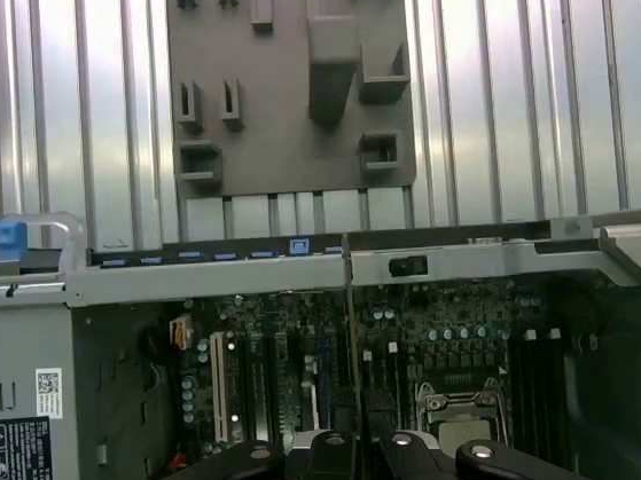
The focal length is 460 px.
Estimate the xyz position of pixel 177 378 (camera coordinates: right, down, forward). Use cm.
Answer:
(-11.7, 11.4, 37.5)

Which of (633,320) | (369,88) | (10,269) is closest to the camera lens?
(10,269)

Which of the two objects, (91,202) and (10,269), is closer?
(10,269)

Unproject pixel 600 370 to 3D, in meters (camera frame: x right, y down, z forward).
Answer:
(0.211, 0.098, 0.335)

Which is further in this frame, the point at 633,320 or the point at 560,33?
the point at 560,33

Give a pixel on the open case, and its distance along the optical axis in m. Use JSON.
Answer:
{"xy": [482, 257], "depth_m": 0.231}

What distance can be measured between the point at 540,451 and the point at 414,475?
0.35 meters

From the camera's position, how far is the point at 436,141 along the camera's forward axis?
40.3 centimetres

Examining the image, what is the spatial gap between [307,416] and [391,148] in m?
0.23

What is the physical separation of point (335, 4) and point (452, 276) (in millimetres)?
286

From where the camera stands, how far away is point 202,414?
0.38 meters

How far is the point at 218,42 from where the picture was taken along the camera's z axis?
39.4 centimetres

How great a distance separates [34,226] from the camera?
0.861ft

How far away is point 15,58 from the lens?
40.0cm

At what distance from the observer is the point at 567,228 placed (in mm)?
321

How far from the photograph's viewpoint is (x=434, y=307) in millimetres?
382

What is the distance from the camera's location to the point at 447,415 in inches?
14.71

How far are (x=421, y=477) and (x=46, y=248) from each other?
0.25 metres
